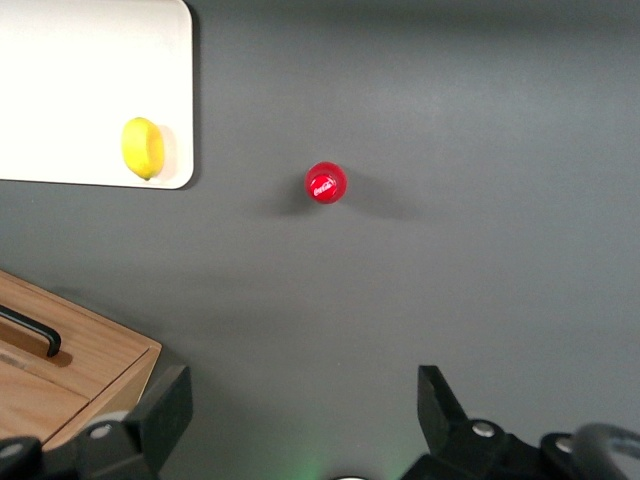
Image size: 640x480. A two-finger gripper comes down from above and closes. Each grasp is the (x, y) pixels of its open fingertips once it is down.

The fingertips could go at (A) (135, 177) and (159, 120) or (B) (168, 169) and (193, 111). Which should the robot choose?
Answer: A

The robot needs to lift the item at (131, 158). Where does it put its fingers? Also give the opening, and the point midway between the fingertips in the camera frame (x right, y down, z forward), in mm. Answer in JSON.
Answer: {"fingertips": [[135, 177], [156, 118]], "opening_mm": 90, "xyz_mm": [-253, -131, 543]}

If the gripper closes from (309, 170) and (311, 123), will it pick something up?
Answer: No

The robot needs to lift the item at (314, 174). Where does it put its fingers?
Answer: [[299, 177], [351, 191]]

